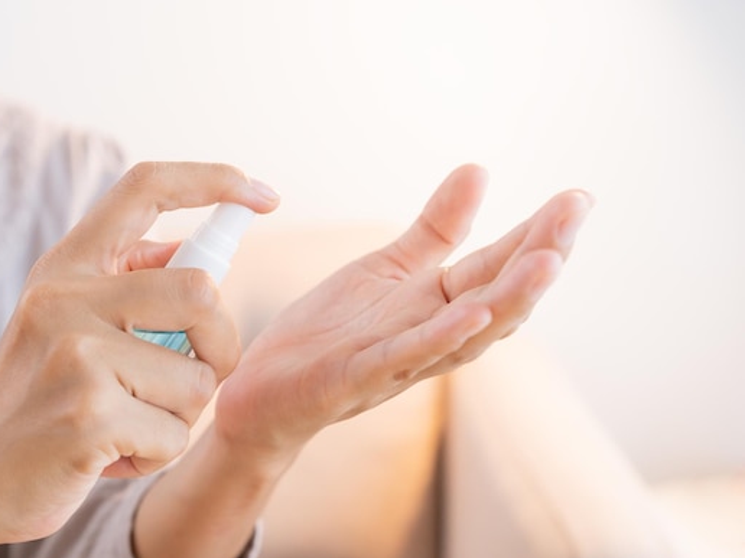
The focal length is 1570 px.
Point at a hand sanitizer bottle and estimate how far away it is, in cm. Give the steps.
Location: (205, 258)
Opposite edges: (159, 343), (236, 205)
Span in the image = sqrt((236 - 159)^2 + (343 - 205)^2) = 158 px
Physical span ≈ 5.8 cm
Depth = focal length * physical span / span in the image = 1570 * 5.8 / 158 = 57.6 cm
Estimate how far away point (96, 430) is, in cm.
53.6
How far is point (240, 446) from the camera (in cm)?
67.3
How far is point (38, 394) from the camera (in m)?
0.545
